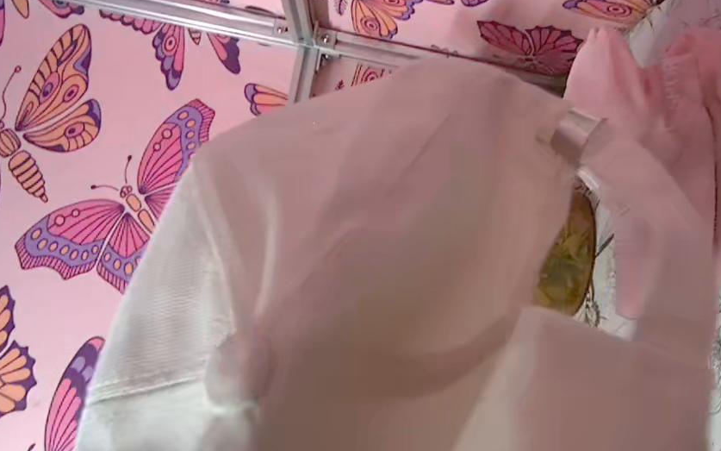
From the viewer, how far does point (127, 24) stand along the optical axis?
883 mm

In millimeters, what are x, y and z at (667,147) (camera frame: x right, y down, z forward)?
(221, -52, 383)

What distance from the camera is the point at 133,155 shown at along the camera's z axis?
87.0 centimetres

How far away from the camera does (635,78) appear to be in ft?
1.205

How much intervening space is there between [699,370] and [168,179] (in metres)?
0.821

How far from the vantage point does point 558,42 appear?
728 millimetres

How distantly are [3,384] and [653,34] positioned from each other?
87.7 centimetres

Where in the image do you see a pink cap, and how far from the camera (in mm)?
(682,128), 374 mm

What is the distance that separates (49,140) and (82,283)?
7.42 inches

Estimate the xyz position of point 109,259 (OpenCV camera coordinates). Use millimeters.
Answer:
(-324, 36, 861)

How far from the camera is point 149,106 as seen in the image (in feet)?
2.871

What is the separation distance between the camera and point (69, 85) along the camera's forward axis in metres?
0.878

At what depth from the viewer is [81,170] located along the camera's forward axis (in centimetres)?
87.0

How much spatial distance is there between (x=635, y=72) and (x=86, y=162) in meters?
0.748

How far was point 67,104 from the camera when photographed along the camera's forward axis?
87.6 cm
